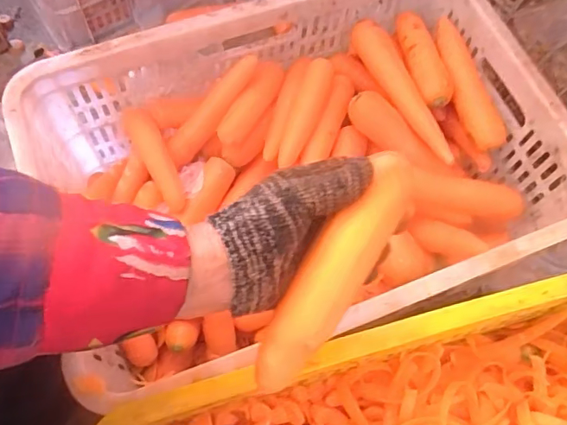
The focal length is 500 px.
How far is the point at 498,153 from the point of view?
2.029 ft

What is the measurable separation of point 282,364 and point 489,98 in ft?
1.46

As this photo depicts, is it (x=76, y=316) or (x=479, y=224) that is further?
(x=479, y=224)

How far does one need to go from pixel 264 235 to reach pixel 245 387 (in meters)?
0.17

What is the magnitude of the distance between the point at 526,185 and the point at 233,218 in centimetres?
43.1

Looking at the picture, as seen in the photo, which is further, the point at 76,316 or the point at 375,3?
the point at 375,3

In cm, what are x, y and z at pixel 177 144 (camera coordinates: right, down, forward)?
(-12.6, -8.0, 59.4)

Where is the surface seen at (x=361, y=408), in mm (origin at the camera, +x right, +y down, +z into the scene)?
(74, 186, 477)

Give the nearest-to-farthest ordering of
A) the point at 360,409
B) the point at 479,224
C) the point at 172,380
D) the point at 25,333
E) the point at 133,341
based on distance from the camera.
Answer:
the point at 25,333
the point at 172,380
the point at 360,409
the point at 133,341
the point at 479,224

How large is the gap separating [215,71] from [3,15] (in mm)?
509

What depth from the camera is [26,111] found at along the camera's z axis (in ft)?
1.64

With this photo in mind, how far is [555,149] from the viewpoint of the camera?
1.766ft

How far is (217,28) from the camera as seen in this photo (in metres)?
0.56

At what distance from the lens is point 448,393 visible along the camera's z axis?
1.511ft

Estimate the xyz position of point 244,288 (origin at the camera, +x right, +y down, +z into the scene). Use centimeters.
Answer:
(-2.3, 4.4, 29.4)

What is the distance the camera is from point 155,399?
1.267ft

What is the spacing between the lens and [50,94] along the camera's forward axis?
533 millimetres

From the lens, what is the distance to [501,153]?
61.4 cm

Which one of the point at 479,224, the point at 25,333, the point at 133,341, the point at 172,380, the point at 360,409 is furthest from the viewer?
the point at 479,224

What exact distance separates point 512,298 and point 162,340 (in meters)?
0.36

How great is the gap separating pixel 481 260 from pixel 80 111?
18.03 inches

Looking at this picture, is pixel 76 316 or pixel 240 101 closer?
pixel 76 316

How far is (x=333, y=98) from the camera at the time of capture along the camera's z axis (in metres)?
0.60
